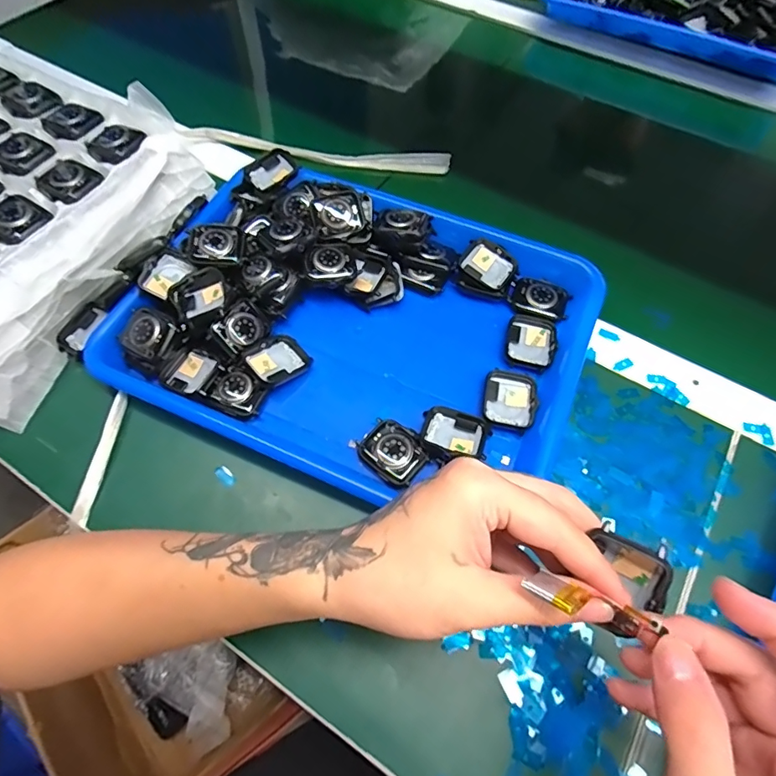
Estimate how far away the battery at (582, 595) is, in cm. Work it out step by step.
Opposite edges: (527, 576), (659, 638)
Physical size: about 5.8 cm
Size in pixels = sqrt((659 - 527)^2 + (638 - 576)^2) = 146 px
Focal length: about 480 px
Depth = focal length * physical size / size in pixels = 480 * 5.8 / 146 = 19.1 cm
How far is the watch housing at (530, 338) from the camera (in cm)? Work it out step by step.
Opposite edges: (505, 334), (556, 349)
Physical size: about 4.1 cm
Size in pixels = sqrt((556 - 505)^2 + (349 - 334)^2) = 53 px
Depth = focal length * physical size / size in pixels = 480 * 4.1 / 53 = 37.1 cm
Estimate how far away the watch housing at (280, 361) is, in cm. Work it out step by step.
Opposite edges: (253, 375), (299, 346)
Physical size: about 4.1 cm
Size in pixels = sqrt((299 - 253)^2 + (375 - 346)^2) = 54 px
Depth = focal length * physical size / size in pixels = 480 * 4.1 / 54 = 36.4 cm
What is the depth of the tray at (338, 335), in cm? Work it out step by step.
Opposite edges: (112, 308), (557, 455)
Physical size: about 35.7 cm
Size in pixels = sqrt((557 - 112)^2 + (455 - 308)^2) = 469 px
Depth = focal length * physical size / size in pixels = 480 * 35.7 / 469 = 36.5 cm
